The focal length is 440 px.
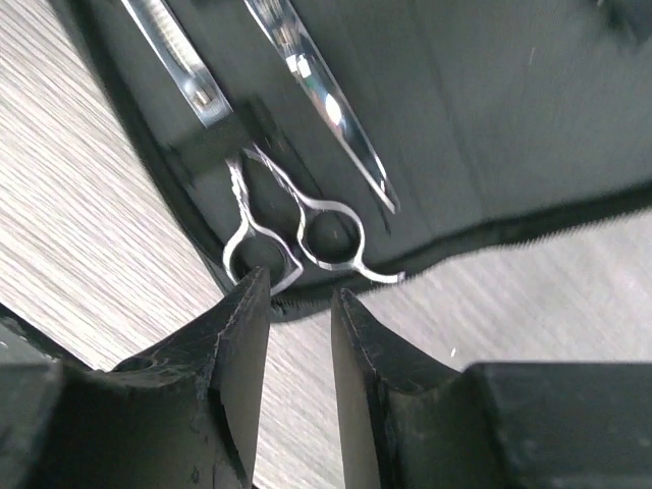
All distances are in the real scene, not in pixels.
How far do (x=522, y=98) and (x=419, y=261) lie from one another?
2.83 inches

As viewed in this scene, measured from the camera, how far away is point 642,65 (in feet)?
0.532

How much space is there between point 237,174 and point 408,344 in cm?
10.2

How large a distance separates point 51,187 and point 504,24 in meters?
0.179

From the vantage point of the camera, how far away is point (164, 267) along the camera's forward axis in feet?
0.595

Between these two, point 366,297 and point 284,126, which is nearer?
point 284,126

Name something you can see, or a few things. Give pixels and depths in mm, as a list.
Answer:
- scissors (303, 221): 176 mm

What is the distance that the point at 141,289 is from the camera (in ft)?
0.606

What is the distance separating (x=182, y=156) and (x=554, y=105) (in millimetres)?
139

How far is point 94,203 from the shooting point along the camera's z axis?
0.170m

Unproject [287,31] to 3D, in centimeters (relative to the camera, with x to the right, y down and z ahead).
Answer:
(-1.3, -7.4, 15.2)

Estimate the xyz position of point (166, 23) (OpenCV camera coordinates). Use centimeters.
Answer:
(-5.5, -7.6, 14.9)

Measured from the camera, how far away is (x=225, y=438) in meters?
0.084

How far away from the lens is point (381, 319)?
0.195 meters

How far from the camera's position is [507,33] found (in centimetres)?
15.6

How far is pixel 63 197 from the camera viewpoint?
0.169 metres

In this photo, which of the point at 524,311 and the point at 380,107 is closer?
the point at 380,107
